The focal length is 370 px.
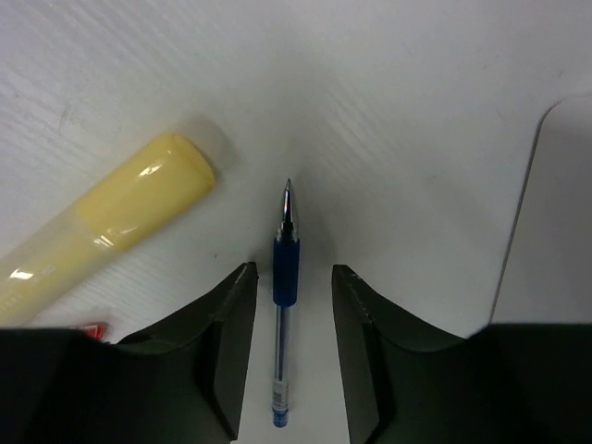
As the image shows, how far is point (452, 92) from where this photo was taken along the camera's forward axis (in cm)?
12.6

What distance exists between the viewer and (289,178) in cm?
13.4

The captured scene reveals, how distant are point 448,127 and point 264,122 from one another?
0.067 meters

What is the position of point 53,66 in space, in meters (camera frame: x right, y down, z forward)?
(-0.072, -0.046, 0.108)

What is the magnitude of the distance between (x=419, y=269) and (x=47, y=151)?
15.0 cm

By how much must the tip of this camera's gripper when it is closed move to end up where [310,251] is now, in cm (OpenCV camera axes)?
(0.7, -0.8, 0.1)

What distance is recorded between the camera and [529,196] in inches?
5.69

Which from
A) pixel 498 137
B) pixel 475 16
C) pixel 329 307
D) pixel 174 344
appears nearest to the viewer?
pixel 174 344

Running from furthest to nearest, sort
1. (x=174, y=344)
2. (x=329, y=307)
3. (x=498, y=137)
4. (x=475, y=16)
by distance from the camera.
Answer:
(x=329, y=307) > (x=498, y=137) > (x=475, y=16) > (x=174, y=344)

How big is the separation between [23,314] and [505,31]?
19.8cm

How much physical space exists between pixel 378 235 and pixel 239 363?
7.6cm

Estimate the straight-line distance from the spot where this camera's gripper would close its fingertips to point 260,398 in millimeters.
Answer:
84

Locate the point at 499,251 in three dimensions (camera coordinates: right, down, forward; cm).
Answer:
(9.3, 1.4, 16.2)

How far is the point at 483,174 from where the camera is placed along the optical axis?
143 millimetres

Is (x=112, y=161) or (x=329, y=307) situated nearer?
(x=112, y=161)

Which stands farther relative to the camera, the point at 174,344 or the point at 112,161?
the point at 112,161

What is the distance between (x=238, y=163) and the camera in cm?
12.9

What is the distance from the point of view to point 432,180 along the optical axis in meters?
0.141

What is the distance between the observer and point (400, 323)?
83 millimetres

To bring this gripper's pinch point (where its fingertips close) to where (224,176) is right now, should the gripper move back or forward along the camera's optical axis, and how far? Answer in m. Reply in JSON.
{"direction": "back", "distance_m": 0.019}

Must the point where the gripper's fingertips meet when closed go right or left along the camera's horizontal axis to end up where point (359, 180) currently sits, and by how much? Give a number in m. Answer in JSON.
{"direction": "right", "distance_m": 0.025}

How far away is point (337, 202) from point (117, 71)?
0.283 ft

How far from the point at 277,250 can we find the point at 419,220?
60mm

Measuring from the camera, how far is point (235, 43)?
0.111 meters

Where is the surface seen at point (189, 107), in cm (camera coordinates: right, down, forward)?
(-3.4, -3.7, 11.8)

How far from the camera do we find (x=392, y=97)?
124 mm

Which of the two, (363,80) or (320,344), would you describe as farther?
(320,344)
